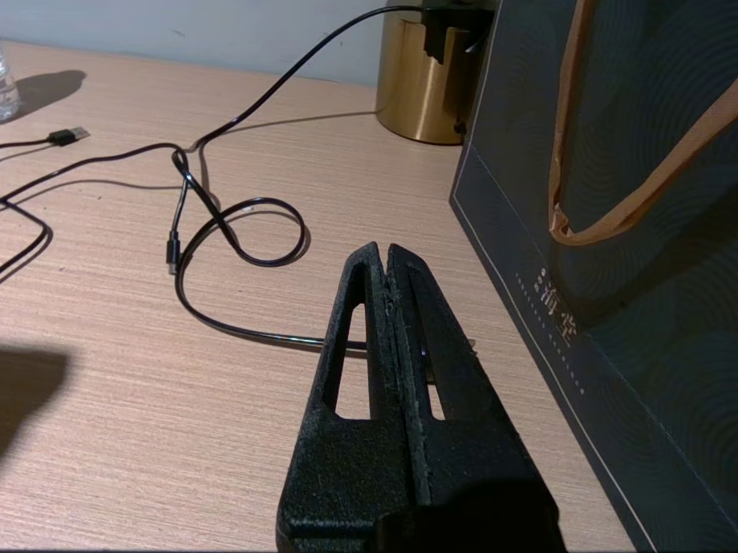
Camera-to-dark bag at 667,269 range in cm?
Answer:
20.3
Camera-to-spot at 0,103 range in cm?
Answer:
43.1
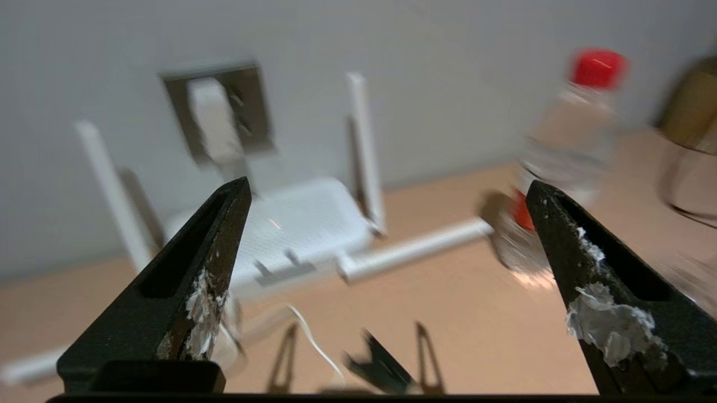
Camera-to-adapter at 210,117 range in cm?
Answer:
32.4
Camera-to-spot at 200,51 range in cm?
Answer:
31.8
